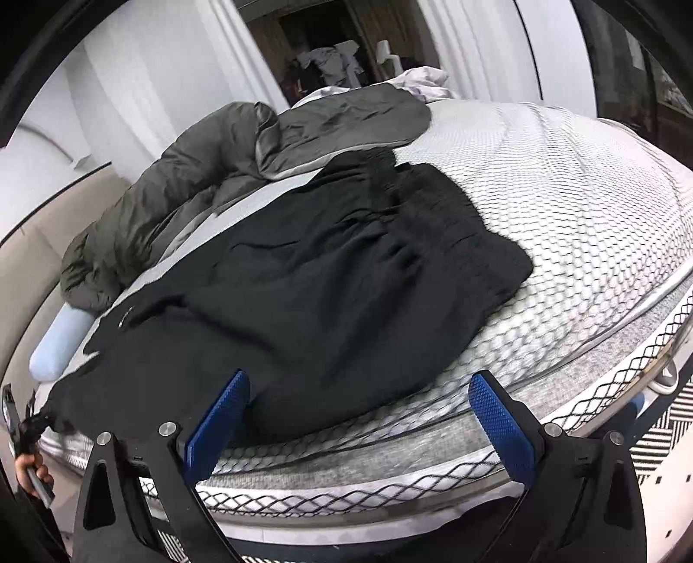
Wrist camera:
At what distance from the camera does the spot at (504, 112) appear? A rough figure will do.
=> About 50 centimeters.
Between the spot at (405, 349) and the spot at (268, 404), how far is it? A rough figure will do.
=> About 8 centimeters.
How far is the spot at (268, 404) from me, looking through this camera? A rough figure will do.
=> About 13 centimeters.
How far is the spot at (322, 338) from me, looking through this camera? A rough figure will do.
=> About 15 centimeters.
I want to know how far the spot at (339, 227) is from the camera. A rough figure will do.
=> About 26 centimeters.
Tell me the distance between the camera and the spot at (405, 349). A rough figure will do.
=> About 13 centimeters.
I need to know which of the spot at (429, 137) and the spot at (525, 397) is farther from the camera.
=> The spot at (429, 137).
